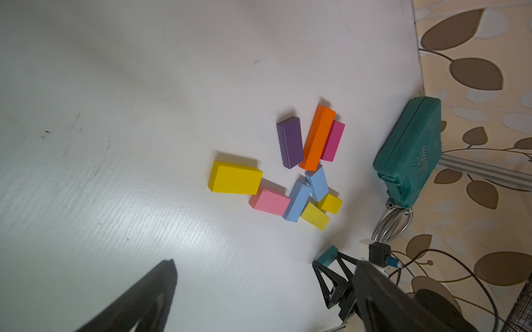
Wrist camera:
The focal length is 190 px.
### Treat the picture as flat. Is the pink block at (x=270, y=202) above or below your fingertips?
above

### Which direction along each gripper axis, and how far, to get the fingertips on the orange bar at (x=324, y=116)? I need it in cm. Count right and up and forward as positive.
8.3, 2.6, 20.2

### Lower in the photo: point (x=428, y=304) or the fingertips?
point (x=428, y=304)

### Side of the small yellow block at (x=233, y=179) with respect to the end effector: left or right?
left

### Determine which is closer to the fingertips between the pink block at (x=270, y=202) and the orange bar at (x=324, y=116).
pink block

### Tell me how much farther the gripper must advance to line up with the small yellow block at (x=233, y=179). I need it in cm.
11.7

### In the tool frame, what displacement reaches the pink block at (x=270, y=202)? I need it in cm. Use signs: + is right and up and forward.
0.7, -7.1, 14.5

